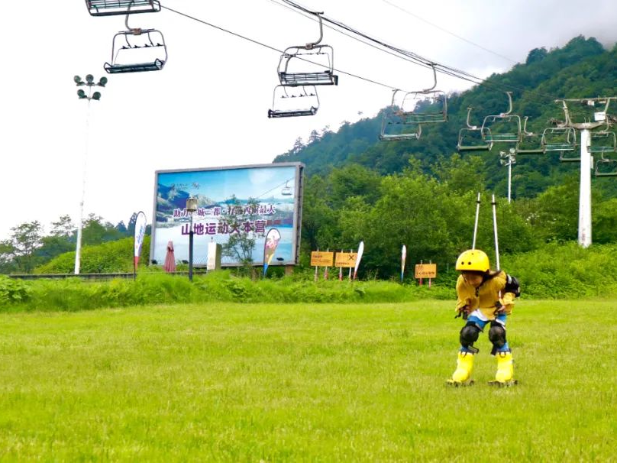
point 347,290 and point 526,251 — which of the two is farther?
point 526,251

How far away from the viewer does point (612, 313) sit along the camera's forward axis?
24.0 meters

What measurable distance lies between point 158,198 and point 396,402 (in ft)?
140

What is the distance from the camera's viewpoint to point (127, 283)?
30090 mm

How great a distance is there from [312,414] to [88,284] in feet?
73.9

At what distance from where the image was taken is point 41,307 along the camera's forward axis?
88.0 feet

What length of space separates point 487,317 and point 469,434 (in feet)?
12.4

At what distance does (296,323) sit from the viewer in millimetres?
21072

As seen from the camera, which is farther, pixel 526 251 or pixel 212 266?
pixel 526 251

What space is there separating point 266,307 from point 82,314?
235 inches

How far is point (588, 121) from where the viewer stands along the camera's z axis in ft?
191

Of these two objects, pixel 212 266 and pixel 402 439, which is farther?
pixel 212 266

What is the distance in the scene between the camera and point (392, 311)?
26503mm

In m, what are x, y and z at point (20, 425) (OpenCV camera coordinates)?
(-2.53, 1.71, 8.03)

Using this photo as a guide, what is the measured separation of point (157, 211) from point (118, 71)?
29329 millimetres

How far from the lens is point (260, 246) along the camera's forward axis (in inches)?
1847

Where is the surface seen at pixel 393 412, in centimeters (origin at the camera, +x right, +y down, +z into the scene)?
(79, 169, 836)

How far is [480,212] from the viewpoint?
5542cm

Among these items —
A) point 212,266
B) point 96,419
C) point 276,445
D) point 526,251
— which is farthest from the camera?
point 526,251

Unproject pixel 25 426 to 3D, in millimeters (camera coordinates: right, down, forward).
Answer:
(-2475, 1709, 7969)

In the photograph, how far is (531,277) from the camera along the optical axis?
1869 inches

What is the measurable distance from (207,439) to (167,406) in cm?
175

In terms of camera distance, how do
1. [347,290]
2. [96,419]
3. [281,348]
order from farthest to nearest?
[347,290] → [281,348] → [96,419]
